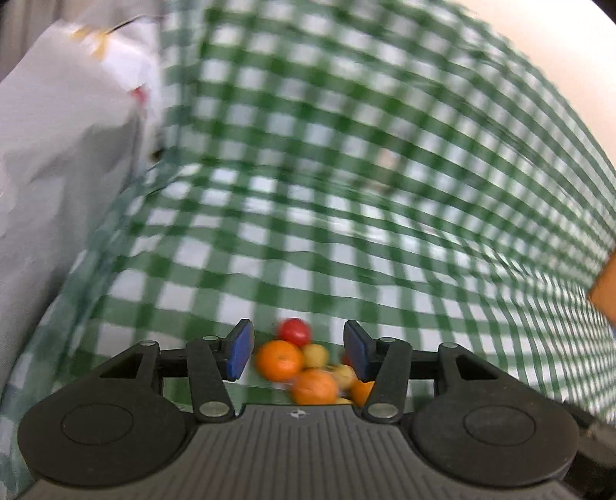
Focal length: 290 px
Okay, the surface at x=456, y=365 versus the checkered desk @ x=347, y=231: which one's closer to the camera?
The surface at x=456, y=365.
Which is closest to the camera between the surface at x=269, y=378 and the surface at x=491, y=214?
The surface at x=269, y=378.
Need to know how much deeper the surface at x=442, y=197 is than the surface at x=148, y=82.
Approximately 19.9 cm.
